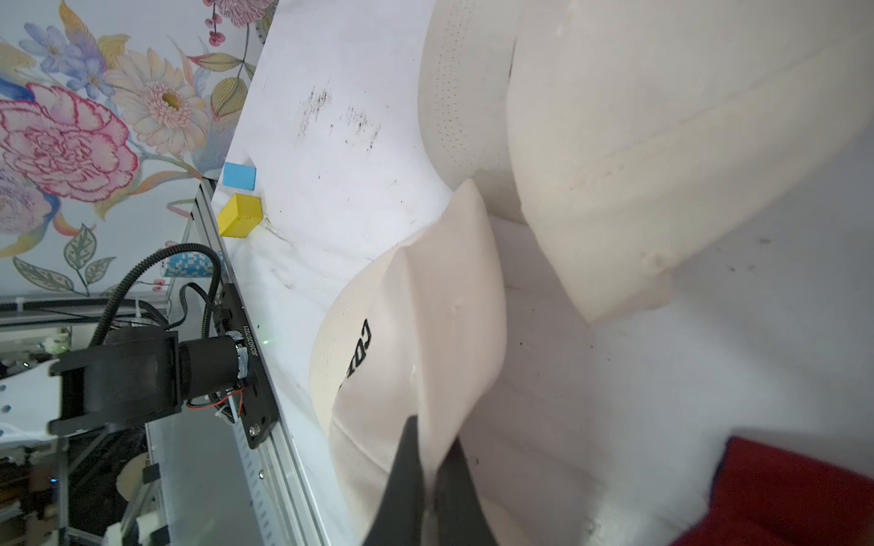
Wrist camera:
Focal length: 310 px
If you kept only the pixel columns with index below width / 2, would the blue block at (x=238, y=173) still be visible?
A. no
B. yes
B

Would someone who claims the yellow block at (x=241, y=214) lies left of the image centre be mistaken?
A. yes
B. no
B

